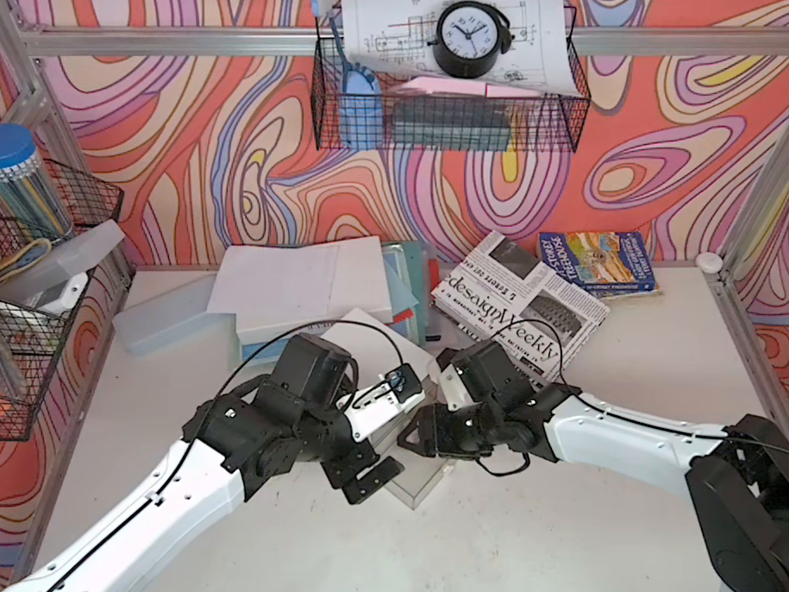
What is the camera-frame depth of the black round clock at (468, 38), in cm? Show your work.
Edges: (437, 23), (499, 54)
Actual size: about 9.0 cm
Size in the image = sqrt((499 - 437)^2 + (54 - 23)^2) = 69 px
Focal length: about 630 px
Depth = focal length * actual size / size in the image = 630 * 9.0 / 69 = 82.2 cm
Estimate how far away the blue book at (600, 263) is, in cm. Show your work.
Edges: (551, 265), (650, 261)
Actual size: about 18.2 cm
Size in the image = sqrt((650 - 551)^2 + (265 - 261)^2) = 99 px
Depth = focal length * actual size / size in the image = 630 * 18.2 / 99 = 115.8 cm
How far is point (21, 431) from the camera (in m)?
0.69
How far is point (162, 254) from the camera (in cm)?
124.3
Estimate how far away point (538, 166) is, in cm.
111.4
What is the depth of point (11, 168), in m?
0.71
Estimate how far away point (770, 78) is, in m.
0.98
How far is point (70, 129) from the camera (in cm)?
102.2
